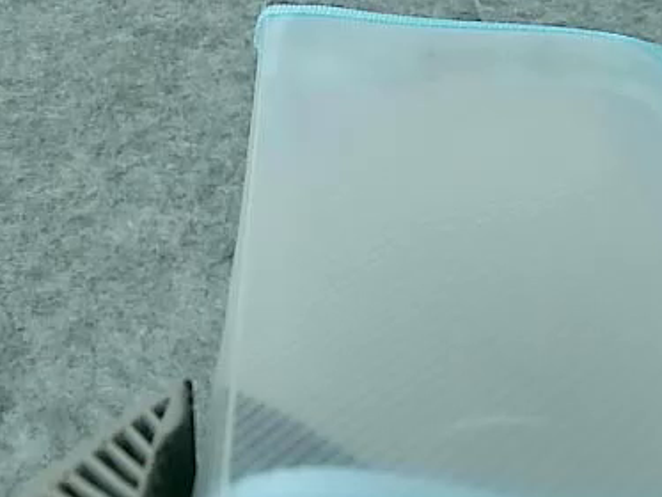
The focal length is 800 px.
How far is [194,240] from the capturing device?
8.13 inches

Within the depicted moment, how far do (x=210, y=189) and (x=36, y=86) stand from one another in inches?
2.65

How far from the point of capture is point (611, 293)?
6.99 inches

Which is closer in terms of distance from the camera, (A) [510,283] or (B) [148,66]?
(A) [510,283]

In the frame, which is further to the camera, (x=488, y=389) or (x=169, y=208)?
(x=169, y=208)

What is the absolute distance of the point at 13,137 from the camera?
224mm

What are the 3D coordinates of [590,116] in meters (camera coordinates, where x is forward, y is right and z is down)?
(0.209, 0.065, -0.033)

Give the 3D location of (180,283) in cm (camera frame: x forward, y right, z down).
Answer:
(20.0, -3.8, 0.9)

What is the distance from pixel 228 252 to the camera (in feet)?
0.653

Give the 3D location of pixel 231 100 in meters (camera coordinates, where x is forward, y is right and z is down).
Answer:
(0.230, -0.029, -0.043)

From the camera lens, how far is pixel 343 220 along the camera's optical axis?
0.188 metres

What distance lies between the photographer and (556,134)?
0.672ft

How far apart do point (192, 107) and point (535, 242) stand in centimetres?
10.5

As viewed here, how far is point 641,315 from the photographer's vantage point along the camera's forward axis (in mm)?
174

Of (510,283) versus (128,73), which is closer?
(510,283)

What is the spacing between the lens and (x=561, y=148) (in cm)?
20.2

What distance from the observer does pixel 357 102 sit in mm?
210

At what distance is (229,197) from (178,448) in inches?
4.22

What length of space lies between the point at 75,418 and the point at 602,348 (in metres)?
0.118

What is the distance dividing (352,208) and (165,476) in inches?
3.93

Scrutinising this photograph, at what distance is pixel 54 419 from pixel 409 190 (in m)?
0.100
